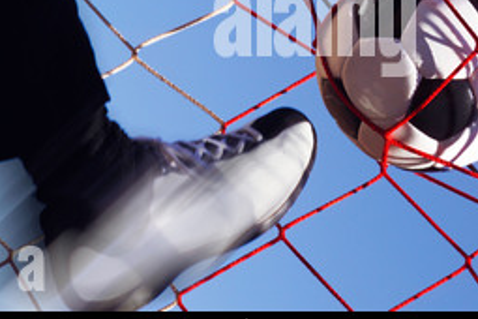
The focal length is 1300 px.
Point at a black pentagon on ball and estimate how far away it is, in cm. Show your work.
Location: (445, 107)
Edges: (411, 119), (475, 98)
Size in pixels = √((475 - 411)² + (119 - 98)²) = 67 px
Real size ≈ 6.6 cm
Distance = focal length · real size / size in pixels = 1300 · 6.6 / 67 = 128.1 cm
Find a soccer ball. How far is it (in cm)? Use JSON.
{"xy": [428, 62], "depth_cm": 127.2}
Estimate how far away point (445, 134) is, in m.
1.289
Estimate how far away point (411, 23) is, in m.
1.293
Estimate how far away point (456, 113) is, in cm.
128.0
